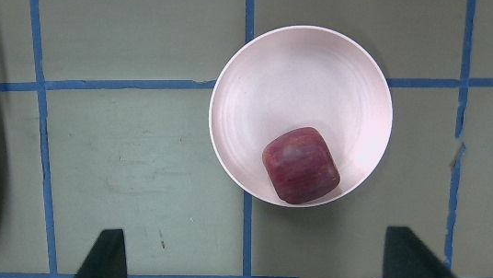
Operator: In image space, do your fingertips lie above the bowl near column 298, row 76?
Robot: no
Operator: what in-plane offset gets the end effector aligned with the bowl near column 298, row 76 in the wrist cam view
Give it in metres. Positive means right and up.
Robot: [0.065, 0.035]
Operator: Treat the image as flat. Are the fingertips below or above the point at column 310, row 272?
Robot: above
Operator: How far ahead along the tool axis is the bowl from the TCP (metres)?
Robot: 0.337
